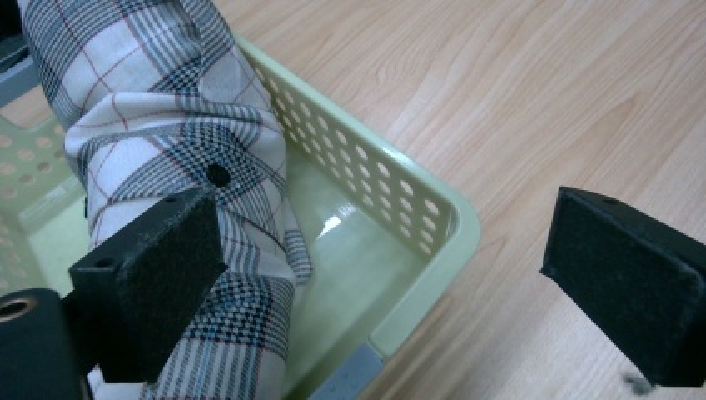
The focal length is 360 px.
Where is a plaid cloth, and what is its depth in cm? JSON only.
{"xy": [165, 125], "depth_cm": 17.0}
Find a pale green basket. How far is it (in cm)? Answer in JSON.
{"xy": [432, 207], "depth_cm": 16.2}
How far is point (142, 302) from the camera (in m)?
0.064
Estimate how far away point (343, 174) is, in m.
0.223
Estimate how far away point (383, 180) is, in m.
0.183
